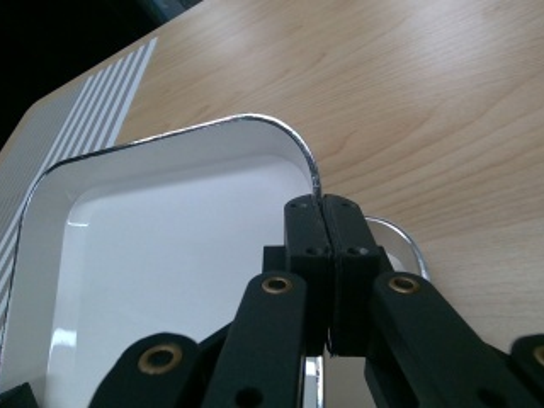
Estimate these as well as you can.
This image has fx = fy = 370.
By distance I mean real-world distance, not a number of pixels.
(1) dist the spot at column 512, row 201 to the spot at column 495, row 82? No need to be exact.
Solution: 8 cm
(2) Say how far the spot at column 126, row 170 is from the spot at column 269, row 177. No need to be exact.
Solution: 7 cm
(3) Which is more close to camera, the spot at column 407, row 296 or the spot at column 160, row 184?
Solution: The spot at column 407, row 296
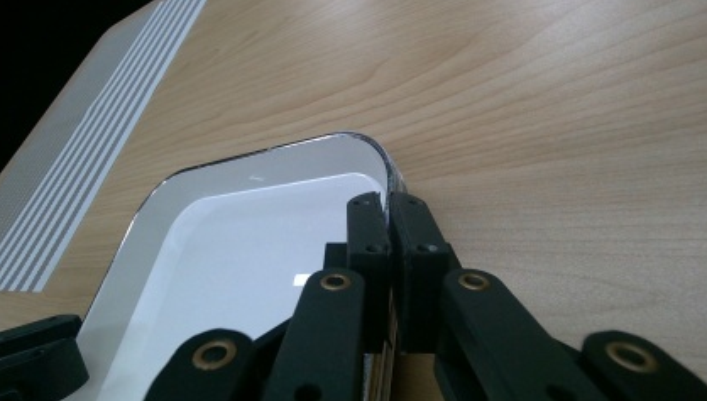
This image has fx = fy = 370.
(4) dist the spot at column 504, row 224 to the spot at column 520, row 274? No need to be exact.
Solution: 2 cm
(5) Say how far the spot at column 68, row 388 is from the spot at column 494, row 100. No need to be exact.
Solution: 22 cm
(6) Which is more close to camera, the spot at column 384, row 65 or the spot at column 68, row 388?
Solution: The spot at column 68, row 388
